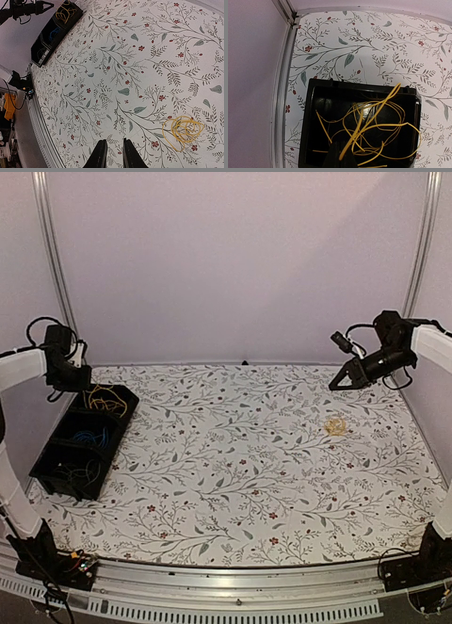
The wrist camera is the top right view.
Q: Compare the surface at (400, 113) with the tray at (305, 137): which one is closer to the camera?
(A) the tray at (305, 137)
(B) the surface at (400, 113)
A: A
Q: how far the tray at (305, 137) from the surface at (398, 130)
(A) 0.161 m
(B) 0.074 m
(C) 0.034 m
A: A
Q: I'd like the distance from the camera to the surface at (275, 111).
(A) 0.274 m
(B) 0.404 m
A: A
